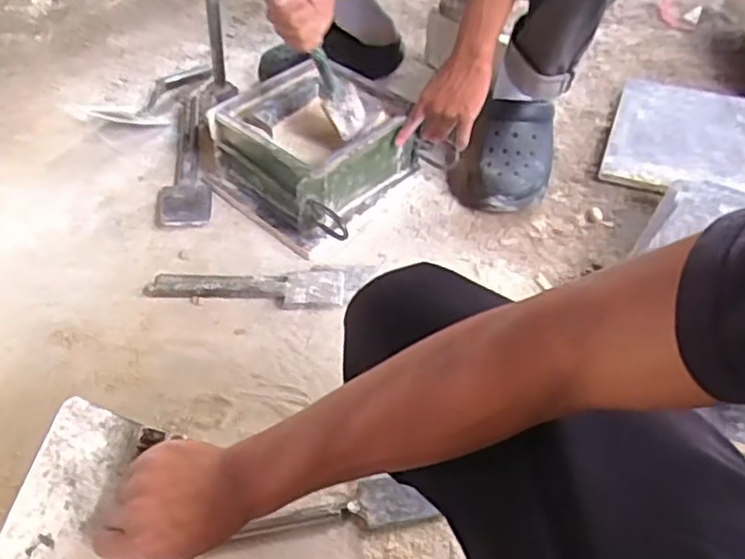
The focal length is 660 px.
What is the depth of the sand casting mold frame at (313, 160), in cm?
103.1
